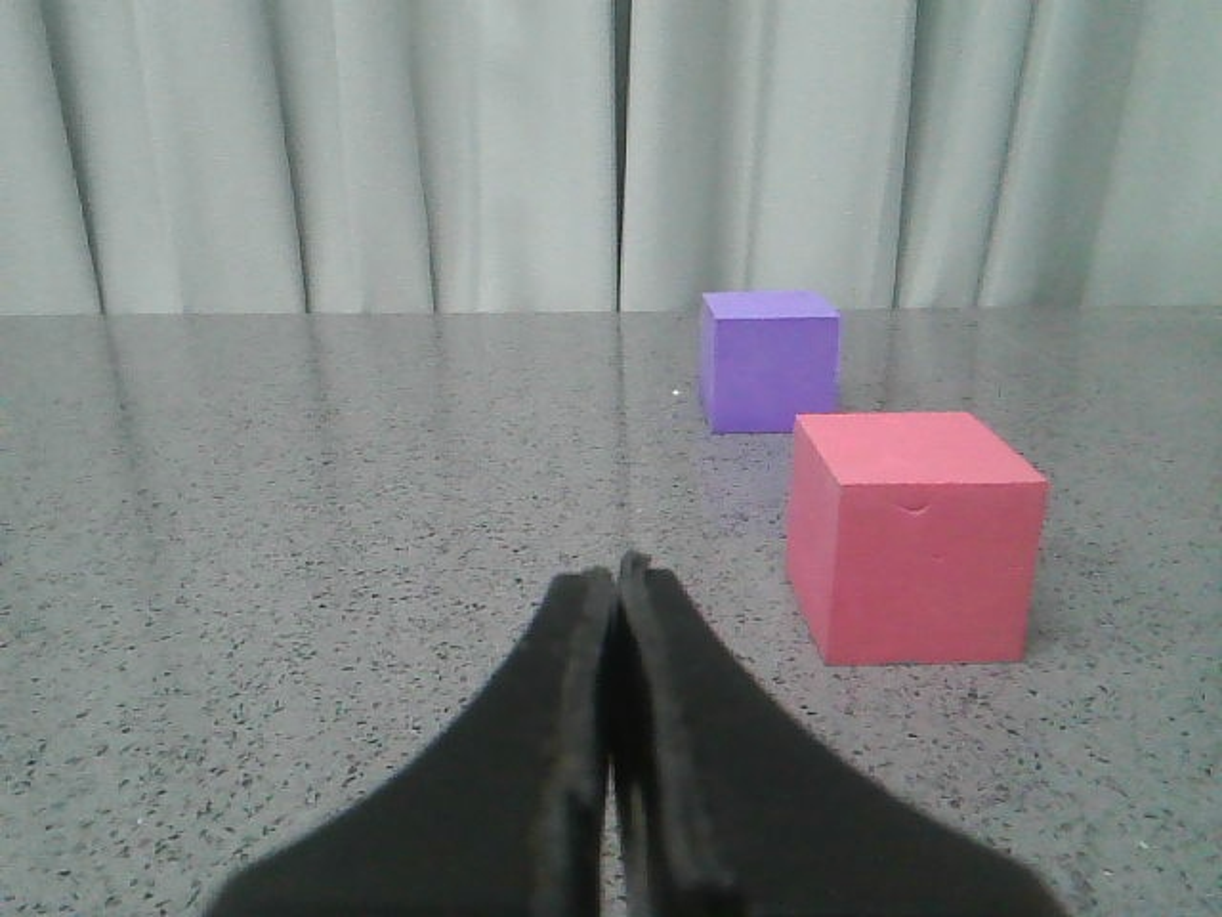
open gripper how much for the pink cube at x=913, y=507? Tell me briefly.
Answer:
The real-world width of the pink cube at x=913, y=507 is close to 7.9 cm.
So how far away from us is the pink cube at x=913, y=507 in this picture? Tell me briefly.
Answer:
The range from the camera to the pink cube at x=913, y=507 is 26.7 cm.
